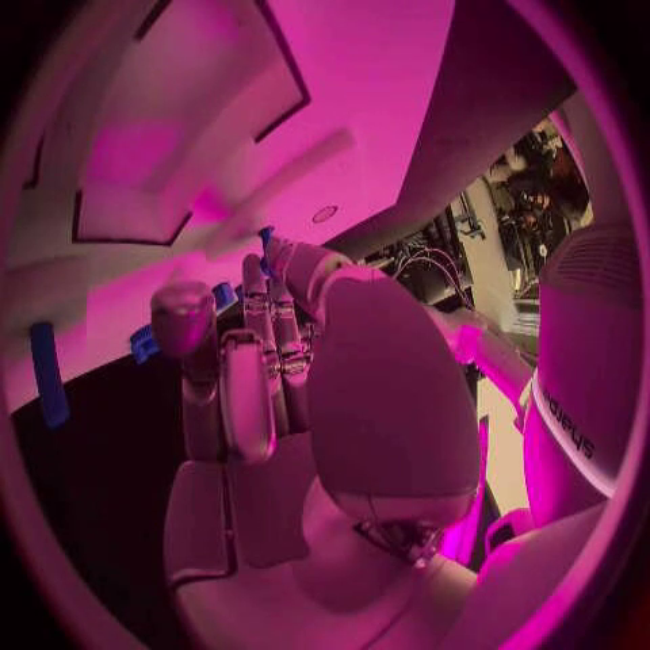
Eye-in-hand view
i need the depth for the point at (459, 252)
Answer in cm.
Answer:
52.8 cm
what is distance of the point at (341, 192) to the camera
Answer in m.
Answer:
0.128 m
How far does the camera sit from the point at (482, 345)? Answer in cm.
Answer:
37.6 cm
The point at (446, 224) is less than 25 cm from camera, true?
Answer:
No
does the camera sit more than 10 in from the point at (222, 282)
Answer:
No
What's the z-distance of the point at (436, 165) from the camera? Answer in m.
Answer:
0.149 m
